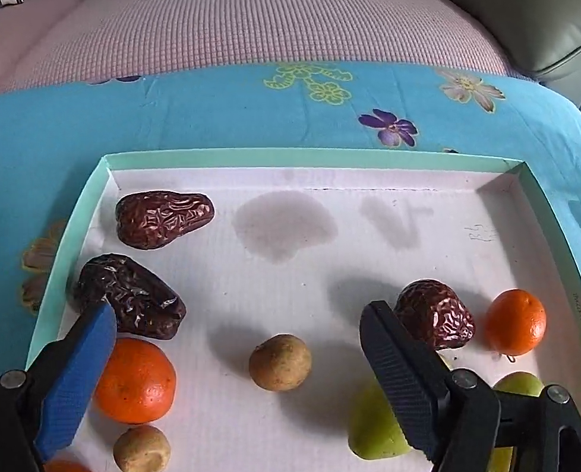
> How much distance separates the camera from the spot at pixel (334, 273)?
about 19.8cm
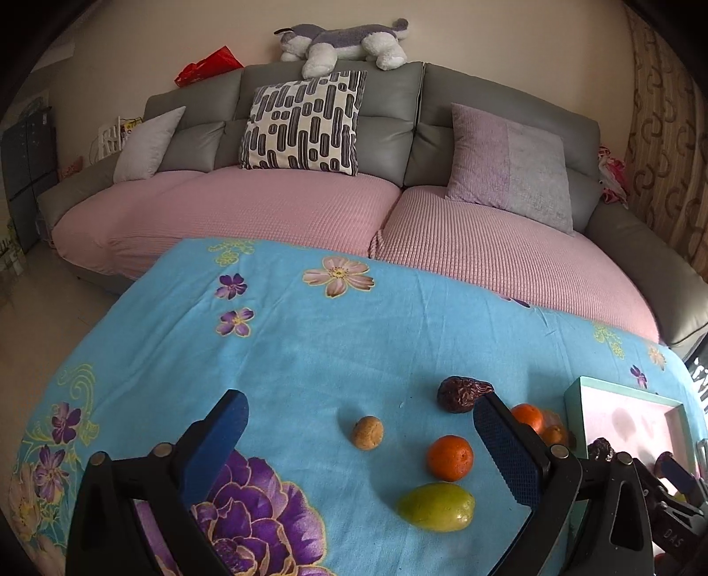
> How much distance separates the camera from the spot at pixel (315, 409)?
about 21.1cm
